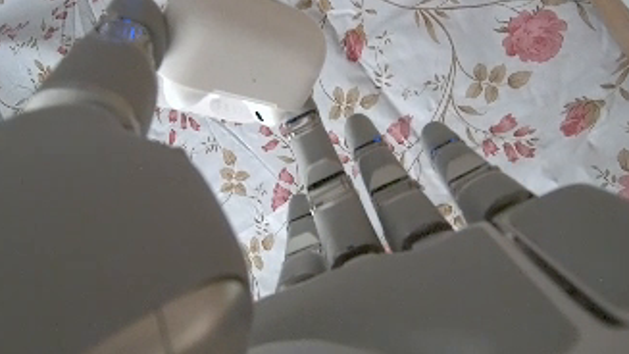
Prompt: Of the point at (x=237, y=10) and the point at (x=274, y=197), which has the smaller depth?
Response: The point at (x=237, y=10)

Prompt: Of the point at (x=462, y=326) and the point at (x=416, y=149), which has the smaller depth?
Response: The point at (x=462, y=326)

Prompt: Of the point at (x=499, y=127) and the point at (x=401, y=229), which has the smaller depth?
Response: The point at (x=401, y=229)

